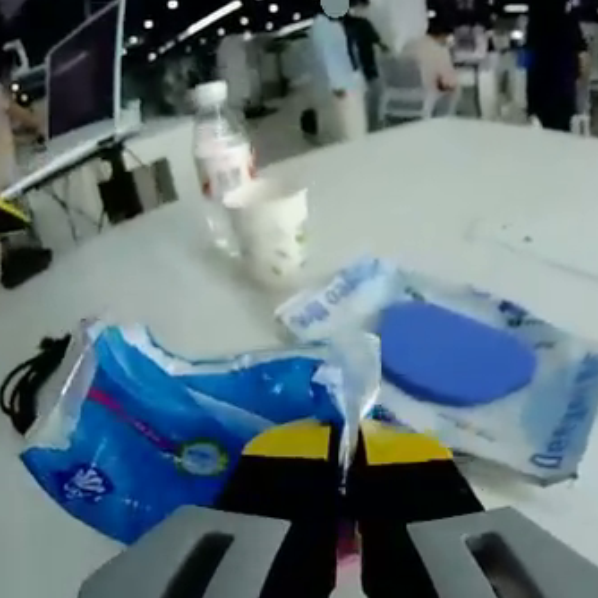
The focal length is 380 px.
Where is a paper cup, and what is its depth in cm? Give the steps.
Location: (264, 208)
Opposite edges: (235, 231), (305, 231)
Span in pixels = 305 − 235 = 70 px
Actual span ≈ 5.6 cm
Depth = focal length × actual span / span in pixels = 380 × 5.6 / 70 = 30.4 cm
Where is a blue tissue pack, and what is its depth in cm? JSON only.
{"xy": [530, 430], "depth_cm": 15.7}
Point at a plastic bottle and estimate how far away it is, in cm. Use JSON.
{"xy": [224, 154], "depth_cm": 33.5}
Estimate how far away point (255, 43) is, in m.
4.459
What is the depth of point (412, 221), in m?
0.409
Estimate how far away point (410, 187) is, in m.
0.510
